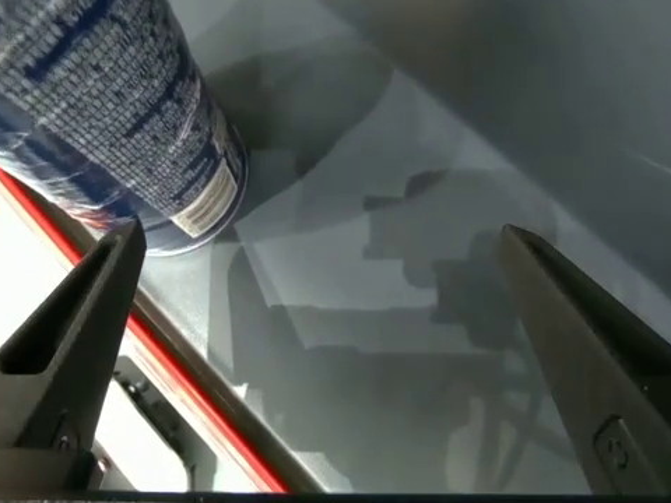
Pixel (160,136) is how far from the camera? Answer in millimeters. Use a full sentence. Pixel (160,136) sits 122 mm from the camera.
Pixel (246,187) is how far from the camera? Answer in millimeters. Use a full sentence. Pixel (246,187) sits 196 mm from the camera.
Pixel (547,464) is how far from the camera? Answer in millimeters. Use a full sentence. Pixel (547,464) sits 188 mm from the camera.
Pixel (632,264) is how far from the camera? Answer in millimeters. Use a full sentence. Pixel (632,264) sits 205 mm from the camera.
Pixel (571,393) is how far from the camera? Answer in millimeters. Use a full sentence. Pixel (571,393) sits 96 mm from the camera.
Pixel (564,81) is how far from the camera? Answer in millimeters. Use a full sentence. Pixel (564,81) sits 216 mm from the camera.
